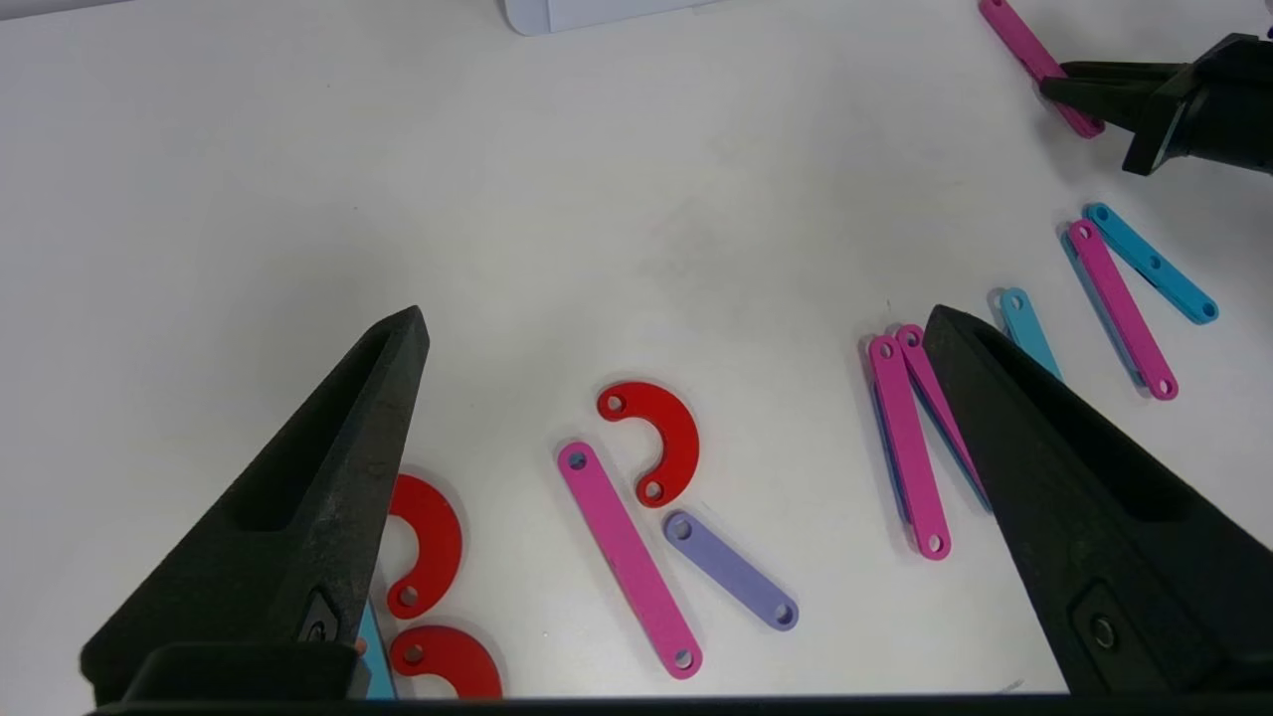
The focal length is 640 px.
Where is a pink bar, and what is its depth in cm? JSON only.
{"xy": [638, 578], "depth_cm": 32.4}
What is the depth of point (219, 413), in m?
0.31
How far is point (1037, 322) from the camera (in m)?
0.41
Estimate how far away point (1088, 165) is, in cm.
45.4
